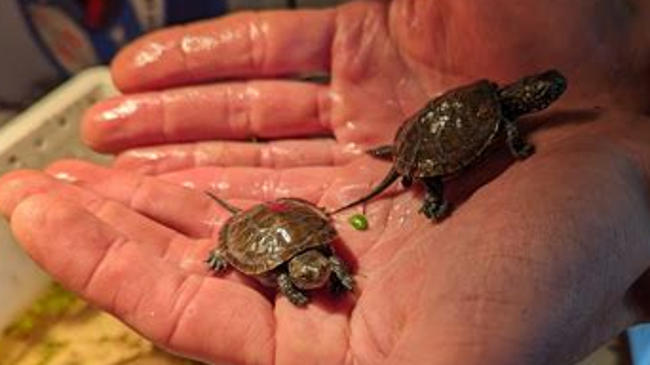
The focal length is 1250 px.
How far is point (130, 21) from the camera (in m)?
0.384
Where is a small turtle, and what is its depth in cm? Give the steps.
Position in the image: (460, 134)
Endpoints: (333, 211), (559, 73)
Size in pixels = sqrt((559 - 333)^2 + (211 - 73)^2) = 265 px
Physical size ≈ 6.6 cm
Depth = focal length * physical size / size in pixels = 1250 * 6.6 / 265 = 31.1 cm
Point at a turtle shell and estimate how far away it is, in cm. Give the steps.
Position in the image: (274, 234)
Endpoints: (223, 248), (329, 219)
Size in pixels = sqrt((329 - 223)^2 + (248 - 219)^2) = 110 px
Physical size ≈ 2.7 cm
Depth = focal length * physical size / size in pixels = 1250 * 2.7 / 110 = 30.7 cm
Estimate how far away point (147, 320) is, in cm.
28.4
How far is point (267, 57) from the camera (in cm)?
35.2
